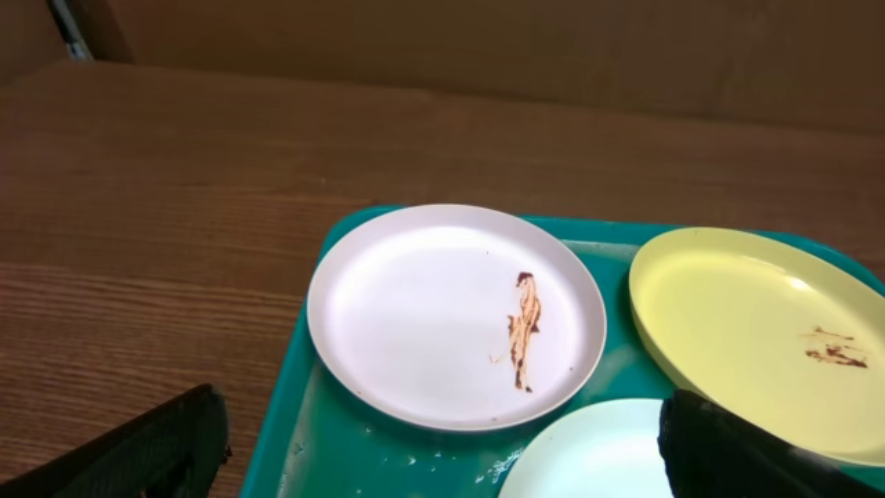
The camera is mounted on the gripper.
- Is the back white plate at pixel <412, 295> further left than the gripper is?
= yep
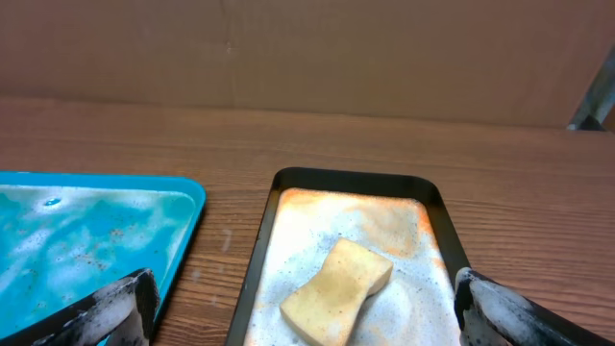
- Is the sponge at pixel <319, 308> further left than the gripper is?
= nope
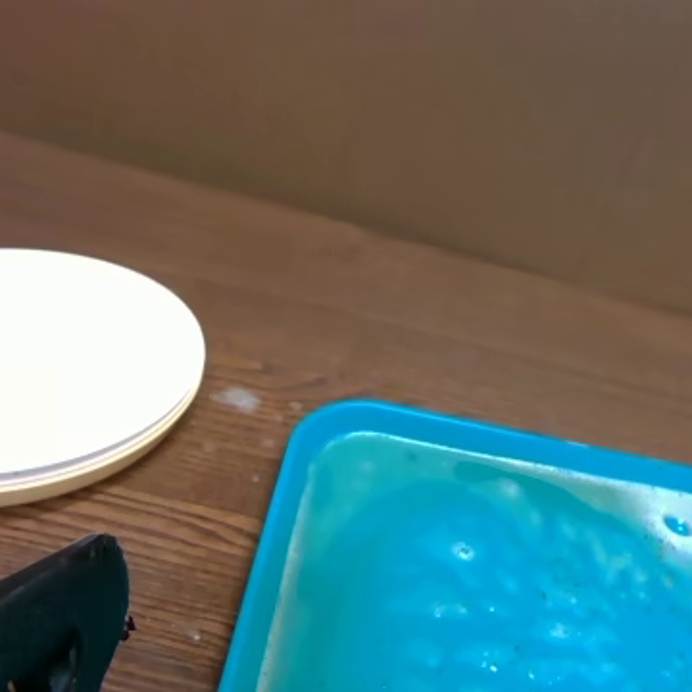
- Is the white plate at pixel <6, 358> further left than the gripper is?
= yep
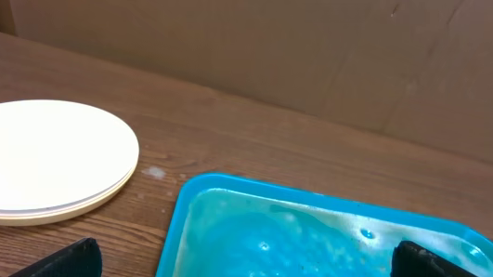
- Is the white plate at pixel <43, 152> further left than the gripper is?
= yep
